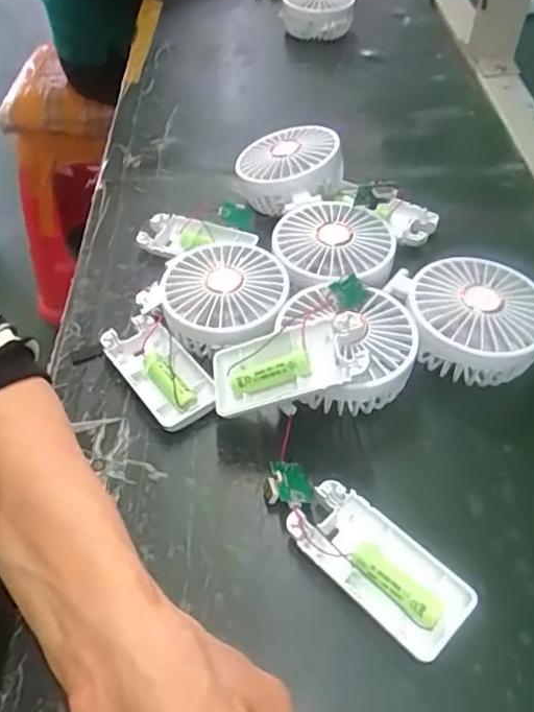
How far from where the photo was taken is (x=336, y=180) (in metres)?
0.510

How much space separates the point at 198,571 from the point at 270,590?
40 millimetres

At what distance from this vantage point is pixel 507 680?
308 millimetres

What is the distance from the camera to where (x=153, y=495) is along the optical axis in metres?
0.366

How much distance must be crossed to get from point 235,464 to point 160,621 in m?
0.151

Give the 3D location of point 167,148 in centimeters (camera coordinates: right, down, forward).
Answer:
(-10.0, -20.8, 60.4)

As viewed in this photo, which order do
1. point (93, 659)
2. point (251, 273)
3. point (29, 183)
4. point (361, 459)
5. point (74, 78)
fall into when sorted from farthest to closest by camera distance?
point (29, 183) → point (74, 78) → point (251, 273) → point (361, 459) → point (93, 659)

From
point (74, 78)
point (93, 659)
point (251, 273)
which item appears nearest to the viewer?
point (93, 659)

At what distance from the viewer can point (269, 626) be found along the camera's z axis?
0.320 metres

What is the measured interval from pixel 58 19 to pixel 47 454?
0.941 m

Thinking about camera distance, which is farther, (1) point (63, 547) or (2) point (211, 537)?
(2) point (211, 537)

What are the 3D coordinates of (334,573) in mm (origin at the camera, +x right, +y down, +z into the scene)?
(33, 110, 325)

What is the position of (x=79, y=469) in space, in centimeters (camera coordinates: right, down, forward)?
(-9.0, 5.4, 29.4)

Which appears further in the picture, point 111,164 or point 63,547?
point 111,164

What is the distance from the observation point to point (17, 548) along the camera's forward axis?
0.880 ft

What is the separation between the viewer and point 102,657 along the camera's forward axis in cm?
23.0

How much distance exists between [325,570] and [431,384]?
0.150 meters

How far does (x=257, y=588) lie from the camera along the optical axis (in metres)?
0.334

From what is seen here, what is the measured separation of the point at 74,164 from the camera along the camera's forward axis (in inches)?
44.97

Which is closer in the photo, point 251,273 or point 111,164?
point 251,273

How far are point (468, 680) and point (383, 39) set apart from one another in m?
0.721

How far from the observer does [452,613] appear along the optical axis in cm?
31.2

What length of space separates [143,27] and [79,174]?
1.326ft
